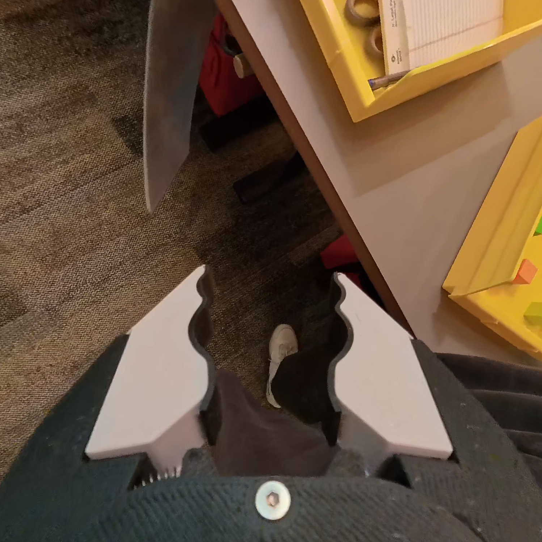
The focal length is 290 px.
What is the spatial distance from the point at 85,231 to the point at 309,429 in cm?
93.2

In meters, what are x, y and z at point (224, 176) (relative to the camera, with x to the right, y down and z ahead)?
(-0.159, -0.317, 1.057)

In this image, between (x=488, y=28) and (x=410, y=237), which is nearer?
(x=410, y=237)

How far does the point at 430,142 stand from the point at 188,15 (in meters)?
0.45

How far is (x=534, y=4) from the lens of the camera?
1.293ft

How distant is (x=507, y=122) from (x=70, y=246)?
3.539 feet

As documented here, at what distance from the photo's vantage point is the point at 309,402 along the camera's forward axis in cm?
59.7

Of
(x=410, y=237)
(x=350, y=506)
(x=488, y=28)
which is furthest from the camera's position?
(x=488, y=28)

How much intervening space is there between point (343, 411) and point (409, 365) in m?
0.03

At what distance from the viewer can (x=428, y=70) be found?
282mm

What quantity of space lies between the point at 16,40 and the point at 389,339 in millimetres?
1340

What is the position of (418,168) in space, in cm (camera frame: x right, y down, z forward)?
(19.3, -13.1, 39.5)

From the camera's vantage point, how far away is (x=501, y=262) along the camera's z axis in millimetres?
322

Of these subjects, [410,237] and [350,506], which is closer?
[350,506]

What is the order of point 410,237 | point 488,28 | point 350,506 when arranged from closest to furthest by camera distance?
point 350,506
point 410,237
point 488,28

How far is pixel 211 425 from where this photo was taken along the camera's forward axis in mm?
68

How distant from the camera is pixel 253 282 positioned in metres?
1.05

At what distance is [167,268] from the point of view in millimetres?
983

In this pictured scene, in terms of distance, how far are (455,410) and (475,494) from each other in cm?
1.9

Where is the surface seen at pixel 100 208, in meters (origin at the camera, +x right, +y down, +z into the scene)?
(-0.532, -0.185, 0.953)

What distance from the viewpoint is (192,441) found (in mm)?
64

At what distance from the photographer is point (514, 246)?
31.8 centimetres
